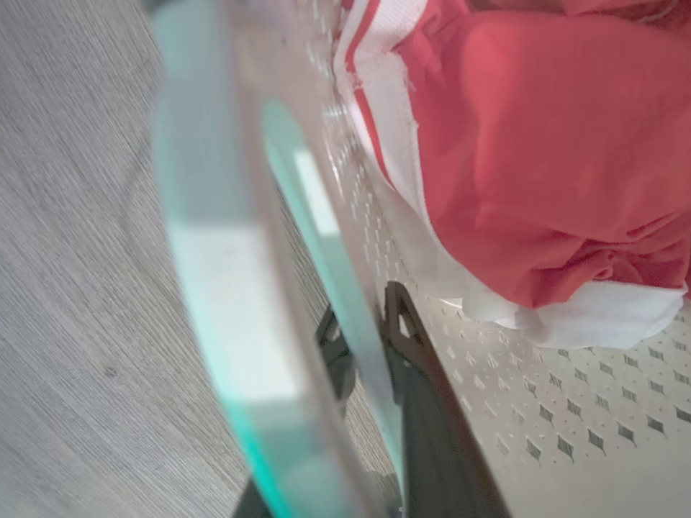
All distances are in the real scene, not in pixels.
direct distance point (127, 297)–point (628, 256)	12.8 in
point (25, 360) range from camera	12.1 in
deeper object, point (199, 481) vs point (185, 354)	Point (199, 481)
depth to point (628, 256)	6.2 in
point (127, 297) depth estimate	10.9 in
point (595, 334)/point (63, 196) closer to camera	Point (595, 334)
